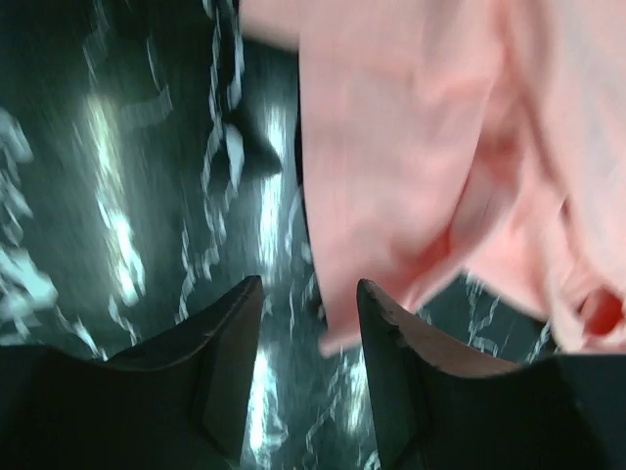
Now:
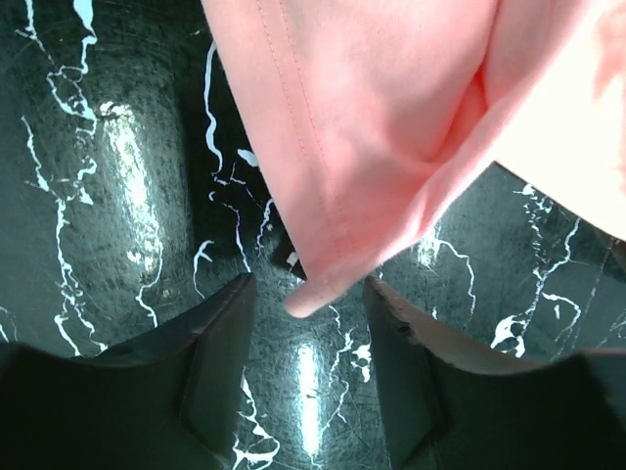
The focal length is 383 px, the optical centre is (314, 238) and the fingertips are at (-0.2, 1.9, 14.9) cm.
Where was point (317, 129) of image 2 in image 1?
[351, 241]
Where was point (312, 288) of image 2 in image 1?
[338, 338]
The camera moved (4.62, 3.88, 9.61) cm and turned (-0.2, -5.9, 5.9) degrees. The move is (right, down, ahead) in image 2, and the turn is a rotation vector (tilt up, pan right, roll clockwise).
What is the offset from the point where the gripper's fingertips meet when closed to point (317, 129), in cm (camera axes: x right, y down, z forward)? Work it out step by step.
Same point in image 1: (351, 241)
Lens distortion: small
With the camera's turn undone = (351, 241) rotated by (0.2, 5.9, -5.9) degrees = (391, 234)
Shift in y = 234 - 129 = 105 px
Pixels from centre = 234 - 238 = -4 px
Depth = (focal length × move down - pixels from centre × move ahead) / shift = (383 × 3.88 - (-4) × 9.61) / 105 = (1486.04 - (-38.44)) / 105 = 1524.48 / 105 = 14.5 cm
Right of the camera = (x - centre x) × depth / focal length = (317 - 314) × 14.5 / 383 = 0.1 cm
Down from the camera = (y - centre y) × depth / focal length = (129 - 238) × 14.5 / 383 = -4.1 cm
From the fingertips = (right, down, depth) - fingertips = (0.1, -4.1, 14.5) - (-0.2, 1.9, 14.9) = (0.3, -6.0, -0.4) cm
If I closed now, would that point be between the fingertips? no
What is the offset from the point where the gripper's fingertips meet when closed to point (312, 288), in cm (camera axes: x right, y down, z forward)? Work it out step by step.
Same point in image 1: (338, 338)
Lens distortion: small
With the camera's turn undone = (338, 338) rotated by (0.2, 5.9, -5.9) degrees = (388, 333)
Shift in x = 388 - 312 = 76 px
Pixels from centre = 388 - 314 = 74 px
Depth = (focal length × move right - pixels from centre × move ahead) / shift = (383 × 4.62 - 74 × 9.61) / 76 = (1769.46 - 711.14) / 76 = 1058.32 / 76 = 13.9 cm
Right of the camera = (x - centre x) × depth / focal length = (312 - 314) × 13.9 / 383 = -0.1 cm
Down from the camera = (y - centre y) × depth / focal length = (288 - 238) × 13.9 / 383 = 1.8 cm
From the fingertips = (right, down, depth) - fingertips = (-0.1, 1.8, 13.9) - (-0.2, 1.9, 14.9) = (0.1, -0.1, -1.0) cm
If I closed now, would that point be between the fingertips? yes
